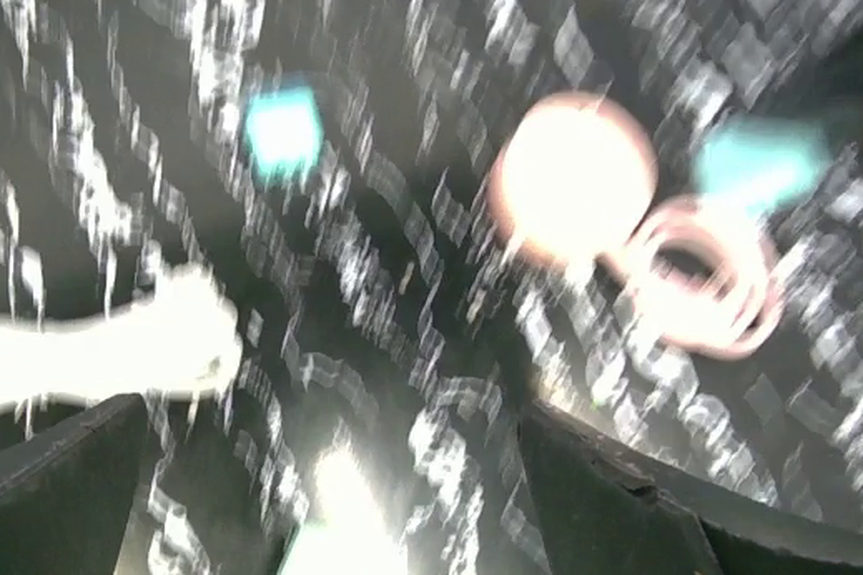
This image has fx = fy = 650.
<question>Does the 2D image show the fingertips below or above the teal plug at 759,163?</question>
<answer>below</answer>
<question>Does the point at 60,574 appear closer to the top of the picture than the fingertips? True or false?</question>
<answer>false</answer>
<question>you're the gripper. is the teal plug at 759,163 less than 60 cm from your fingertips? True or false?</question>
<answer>true</answer>
